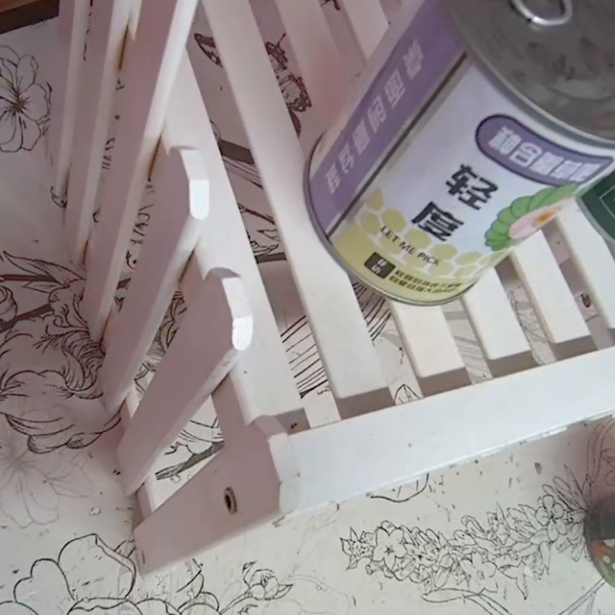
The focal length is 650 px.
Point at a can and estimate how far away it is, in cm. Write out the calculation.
Pixel: (520, 80)
Endpoints: (375, 53), (592, 181)
Size in pixels = √((592 - 375)² + (181 - 53)²) = 252 px
Real size ≈ 6.5 cm
Distance from the camera = focal length × real size / size in pixels = 650 × 6.5 / 252 = 16.8 cm
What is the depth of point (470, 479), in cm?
36.1
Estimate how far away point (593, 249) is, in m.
0.262
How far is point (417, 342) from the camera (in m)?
0.217
